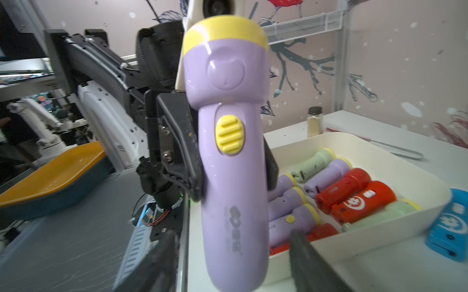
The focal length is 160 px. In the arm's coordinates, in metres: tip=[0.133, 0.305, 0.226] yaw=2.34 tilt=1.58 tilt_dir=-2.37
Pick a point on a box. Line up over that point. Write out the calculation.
Box: at (394, 227)
Going straight down, the gripper lands at: (233, 237)
Gap right in the picture ≈ 0.211 m
Gap up in the picture ≈ 0.102 m
Picture right, in the arm's axes = (cos(yaw), sin(yaw)) = (cos(2.34), sin(2.34)) = (-0.696, 0.718)
Picture up, in the arm's axes = (-sin(yaw), cos(yaw)) = (-0.718, -0.696)
Move = gap right × picture right + gap up × picture up = 0.211 × (-0.696, 0.718) + 0.102 × (-0.718, -0.696) = (-0.220, 0.081) m
Target = tip + move = (0.133, 0.305) + (-0.220, 0.081) = (-0.087, 0.386) m
Length of the move = √((-0.220)² + 0.081²) = 0.234 m
Lined up already (within 0.02 m)? 0.234 ≥ 0.02, so no
